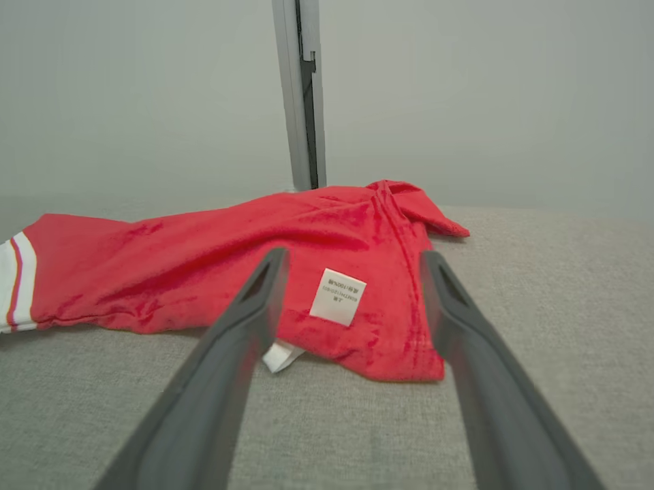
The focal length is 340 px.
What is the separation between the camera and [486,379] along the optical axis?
6.5 cm

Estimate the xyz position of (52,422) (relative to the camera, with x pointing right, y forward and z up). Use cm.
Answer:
(-14.5, 18.4, -9.4)

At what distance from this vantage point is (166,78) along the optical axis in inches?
25.32

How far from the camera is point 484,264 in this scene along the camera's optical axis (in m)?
0.277

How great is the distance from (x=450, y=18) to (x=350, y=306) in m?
0.553

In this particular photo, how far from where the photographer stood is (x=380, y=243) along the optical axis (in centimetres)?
28.1

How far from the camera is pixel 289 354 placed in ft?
0.646

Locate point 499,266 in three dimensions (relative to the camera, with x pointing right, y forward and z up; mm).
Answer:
(147, 275, -18)

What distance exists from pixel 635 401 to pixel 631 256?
0.576 feet

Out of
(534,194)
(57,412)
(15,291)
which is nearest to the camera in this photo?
(57,412)

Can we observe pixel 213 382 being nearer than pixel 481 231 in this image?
Yes

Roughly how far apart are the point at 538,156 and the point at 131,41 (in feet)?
2.565

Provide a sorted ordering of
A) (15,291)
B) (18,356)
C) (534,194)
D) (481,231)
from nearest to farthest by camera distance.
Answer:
(18,356), (15,291), (481,231), (534,194)

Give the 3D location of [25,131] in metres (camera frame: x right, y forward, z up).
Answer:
(-0.648, 0.749, 0.244)

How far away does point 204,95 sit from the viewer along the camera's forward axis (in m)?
0.648

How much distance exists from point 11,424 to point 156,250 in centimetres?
12.6

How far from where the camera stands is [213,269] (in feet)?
0.796

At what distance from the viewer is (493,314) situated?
0.748ft

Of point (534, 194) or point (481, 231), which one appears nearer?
point (481, 231)

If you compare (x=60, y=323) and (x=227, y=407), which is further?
(x=60, y=323)

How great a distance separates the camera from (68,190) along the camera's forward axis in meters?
0.813

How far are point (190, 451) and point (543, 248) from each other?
331mm

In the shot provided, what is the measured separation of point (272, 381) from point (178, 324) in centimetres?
7.2
